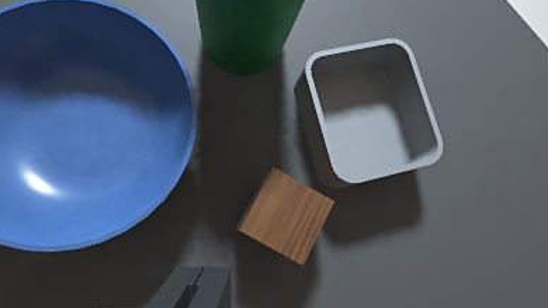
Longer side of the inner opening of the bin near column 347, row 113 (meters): 0.091 meters
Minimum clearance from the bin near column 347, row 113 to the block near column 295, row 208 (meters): 0.018 meters
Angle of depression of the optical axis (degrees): 76 deg
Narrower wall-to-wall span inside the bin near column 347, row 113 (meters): 0.078 meters
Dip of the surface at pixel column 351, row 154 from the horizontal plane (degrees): 0 deg
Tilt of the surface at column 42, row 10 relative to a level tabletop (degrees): 73 deg
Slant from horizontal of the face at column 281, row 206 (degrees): 0 deg
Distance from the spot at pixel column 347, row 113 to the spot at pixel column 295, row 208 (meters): 0.105 meters
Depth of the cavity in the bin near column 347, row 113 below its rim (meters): 0.036 meters
